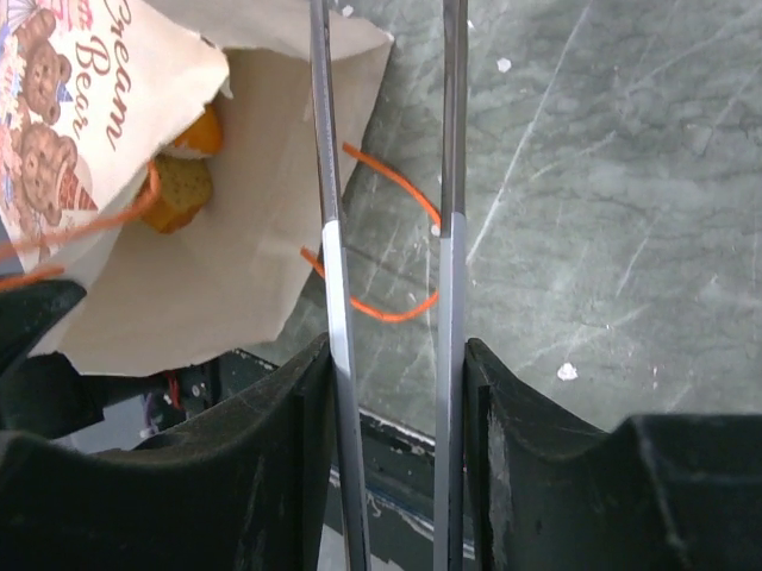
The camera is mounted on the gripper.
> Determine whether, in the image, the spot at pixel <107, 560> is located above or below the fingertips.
Below.
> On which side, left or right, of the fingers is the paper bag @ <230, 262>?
Left.
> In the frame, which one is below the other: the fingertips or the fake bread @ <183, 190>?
The fingertips.
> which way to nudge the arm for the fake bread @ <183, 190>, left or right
Left.
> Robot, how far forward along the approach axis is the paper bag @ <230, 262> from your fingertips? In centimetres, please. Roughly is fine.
16cm.
